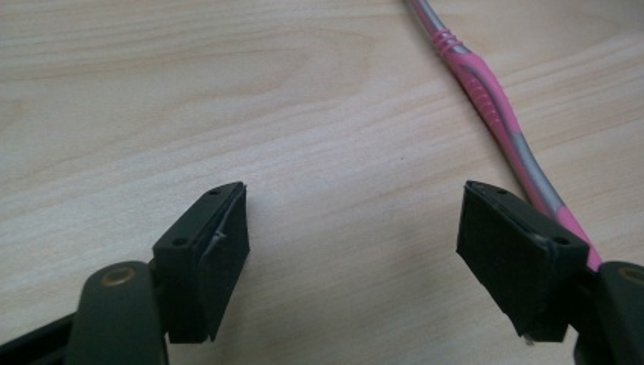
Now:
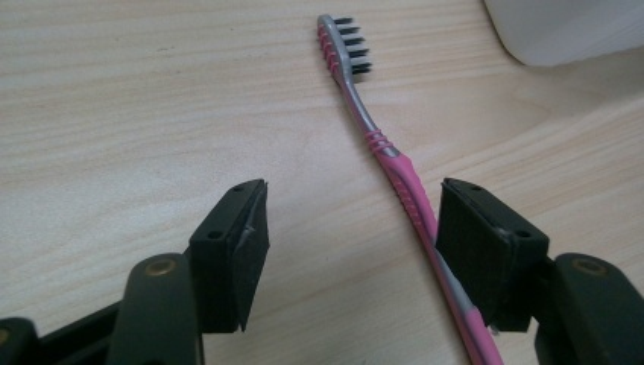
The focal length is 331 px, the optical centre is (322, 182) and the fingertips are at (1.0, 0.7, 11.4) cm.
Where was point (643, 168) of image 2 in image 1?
out of view
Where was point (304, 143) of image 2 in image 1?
[369, 48]
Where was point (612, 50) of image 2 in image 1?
out of view
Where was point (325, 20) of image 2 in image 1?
out of view
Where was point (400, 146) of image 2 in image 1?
[469, 48]
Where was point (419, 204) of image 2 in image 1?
[497, 100]
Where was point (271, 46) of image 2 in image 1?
out of view
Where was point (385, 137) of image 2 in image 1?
[453, 36]
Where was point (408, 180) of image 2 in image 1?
[483, 76]
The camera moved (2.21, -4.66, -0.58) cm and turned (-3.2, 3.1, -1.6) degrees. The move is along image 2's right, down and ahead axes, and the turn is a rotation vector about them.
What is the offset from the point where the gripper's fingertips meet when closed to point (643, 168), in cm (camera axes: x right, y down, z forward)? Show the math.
In image 1: out of view, so can't triangulate
Estimated depth: about 18.5 cm
Right of the camera: about 18.1 cm
Down from the camera: about -0.8 cm
Offset = (right, down, depth) - fingertips = (18.1, -0.8, 18.5) - (1.0, 0.7, 11.4) = (17.1, -1.5, 7.1) cm
Between the fingers? no
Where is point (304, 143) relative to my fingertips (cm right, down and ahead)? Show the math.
In image 1: (369, 48)
Lens distortion: small
With the camera's turn undone = (369, 48) rotated by (3.2, -3.1, 1.6) degrees = (356, 28)
Disparity in y = 28 - 143 = -115 px
Pixels from centre = 28 - 182 = -154 px
Depth = (focal length * move down - pixels from centre * move ahead) / disparity = (331 * (-4.66) - (-154) * (-0.58)) / (-115) = (-1542.46 - 89.32) / (-115) = -1631.78 / (-115) = 14.2 cm
Right of the camera = (x - centre x) * depth / focal length = (304 - 322) * 14.2 / 331 = -0.8 cm
Down from the camera = (y - centre y) * depth / focal length = (143 - 182) * 14.2 / 331 = -1.7 cm
Offset = (right, down, depth) - fingertips = (-0.8, -1.7, 14.2) - (1.0, 0.7, 11.4) = (-1.8, -2.4, 2.8) cm
Between the fingers? no
